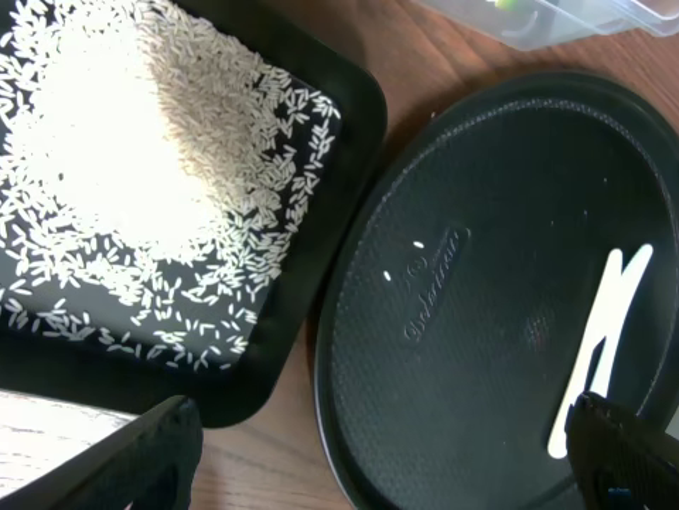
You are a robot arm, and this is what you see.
Compute the depth of the point at <560, 376> in camera coordinates.
A) 22 inches
B) 14 inches
B
Checking: how far is the point at <2, 177> from my camera right now?
A) 8 inches
B) 1 inch
C) 4 inches
D) 2 inches
A
For this photo, is the point at <355, 31> or the point at <27, 21> closer to the camera?
A) the point at <27, 21>
B) the point at <355, 31>
A
Which is at a greater distance from the camera, the point at <604, 344> or the point at <208, 167>?
A) the point at <604, 344>
B) the point at <208, 167>
A
what depth is the point at <490, 425> at
A) 13 inches
B) 6 inches
A
